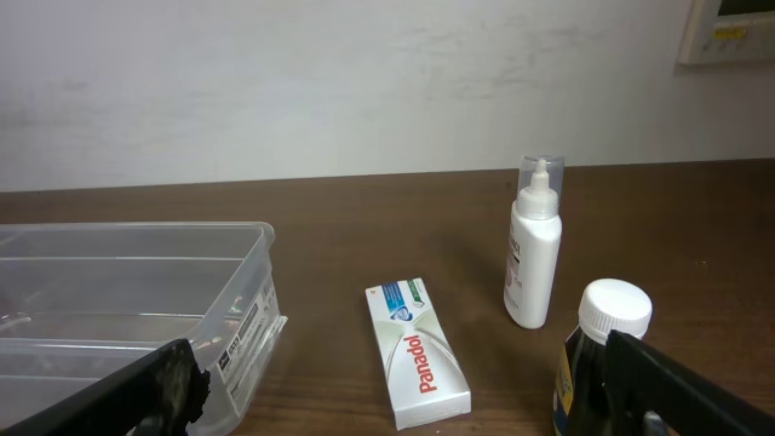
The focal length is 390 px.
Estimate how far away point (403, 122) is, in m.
0.599
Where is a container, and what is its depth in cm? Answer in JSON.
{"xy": [114, 288], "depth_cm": 36.1}
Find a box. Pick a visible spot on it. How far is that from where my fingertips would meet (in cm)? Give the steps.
Where the fingertips would meet: pixel (383, 361), depth ≈ 9.5 cm
Box: pixel (429, 389), depth ≈ 25.6 cm
Forward = object depth − fingertip depth = 25.6 − 9.5 = 16.1 cm
Right of the fingertips ≈ 3.0 cm
Down from the fingertips ≈ 7.8 cm
Distance = √(forward² + right² + down²) = √(16.1² + 3.0² + 7.8²) = 18.1 cm
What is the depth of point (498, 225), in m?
0.469
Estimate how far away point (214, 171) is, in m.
0.673
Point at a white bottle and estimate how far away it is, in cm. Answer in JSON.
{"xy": [537, 224], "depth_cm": 28.1}
